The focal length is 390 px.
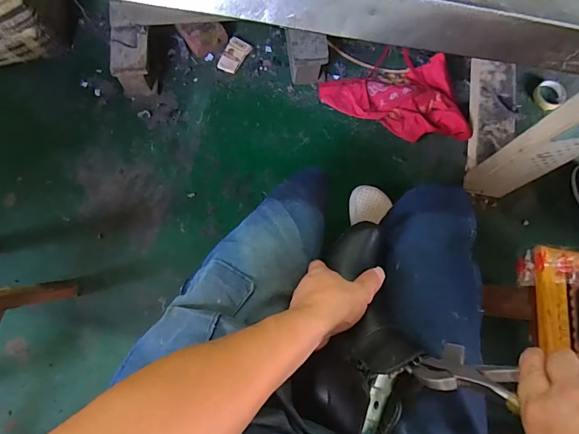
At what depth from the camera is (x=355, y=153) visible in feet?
3.483

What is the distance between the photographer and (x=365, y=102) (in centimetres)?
109.8

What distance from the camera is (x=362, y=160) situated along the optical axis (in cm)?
105.7

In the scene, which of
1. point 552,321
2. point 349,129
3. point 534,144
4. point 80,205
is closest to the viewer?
point 552,321

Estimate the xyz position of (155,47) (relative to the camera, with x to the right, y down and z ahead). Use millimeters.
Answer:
(-384, -488, 1102)

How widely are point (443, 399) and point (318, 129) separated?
80.5cm

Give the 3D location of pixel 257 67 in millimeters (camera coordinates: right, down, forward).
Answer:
(-93, -436, 1129)

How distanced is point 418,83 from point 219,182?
62.9cm

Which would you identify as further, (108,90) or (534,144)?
(108,90)

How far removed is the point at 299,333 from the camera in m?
0.373

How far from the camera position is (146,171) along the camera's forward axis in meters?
1.026

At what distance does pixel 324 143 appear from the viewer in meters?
1.065

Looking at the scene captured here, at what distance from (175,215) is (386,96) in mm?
664

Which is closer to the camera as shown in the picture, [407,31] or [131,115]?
[407,31]

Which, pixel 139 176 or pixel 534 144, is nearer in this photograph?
pixel 534 144

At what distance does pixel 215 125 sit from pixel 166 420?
0.904 m

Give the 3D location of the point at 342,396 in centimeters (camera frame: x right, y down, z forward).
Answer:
(5.3, 18.0, 40.1)

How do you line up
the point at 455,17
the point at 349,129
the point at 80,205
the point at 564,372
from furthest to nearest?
the point at 349,129
the point at 80,205
the point at 455,17
the point at 564,372

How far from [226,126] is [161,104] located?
0.618 ft

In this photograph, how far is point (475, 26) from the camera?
0.369m

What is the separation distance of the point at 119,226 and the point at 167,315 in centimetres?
61.5

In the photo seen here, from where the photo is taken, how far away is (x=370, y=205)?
0.975m

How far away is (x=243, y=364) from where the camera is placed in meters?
0.326
